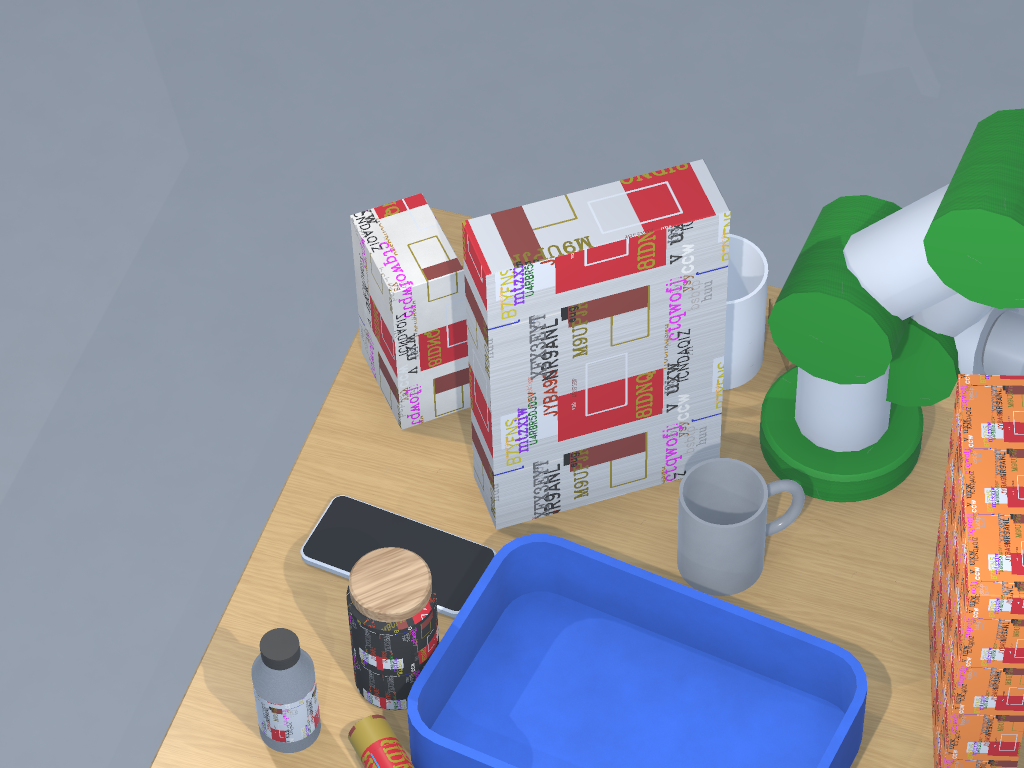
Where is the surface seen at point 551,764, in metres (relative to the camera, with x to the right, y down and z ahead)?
(0.030, 0.294, 2.549)

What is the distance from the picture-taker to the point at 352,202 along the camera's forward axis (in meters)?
3.821

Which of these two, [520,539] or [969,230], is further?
[520,539]

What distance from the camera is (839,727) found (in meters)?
2.486

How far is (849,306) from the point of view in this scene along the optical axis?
2535 millimetres

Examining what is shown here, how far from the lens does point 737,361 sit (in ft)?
9.074

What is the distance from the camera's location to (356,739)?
2.540m

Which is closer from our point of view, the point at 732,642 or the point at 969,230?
the point at 969,230

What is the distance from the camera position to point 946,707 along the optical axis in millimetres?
2445

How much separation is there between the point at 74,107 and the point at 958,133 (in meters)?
1.046

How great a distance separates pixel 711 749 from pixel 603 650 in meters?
0.125

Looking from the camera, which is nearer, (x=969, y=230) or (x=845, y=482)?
(x=969, y=230)

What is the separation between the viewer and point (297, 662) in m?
2.501

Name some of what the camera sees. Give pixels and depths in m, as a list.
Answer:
- box (596, 341): 2.560 m
- phone (382, 528): 2.693 m

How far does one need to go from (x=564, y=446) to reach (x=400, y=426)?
0.600ft

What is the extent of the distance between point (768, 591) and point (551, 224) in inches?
14.74

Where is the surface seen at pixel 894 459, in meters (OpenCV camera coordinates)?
(0.312, 0.062, 2.694)

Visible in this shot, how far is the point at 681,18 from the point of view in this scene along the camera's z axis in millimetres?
4005
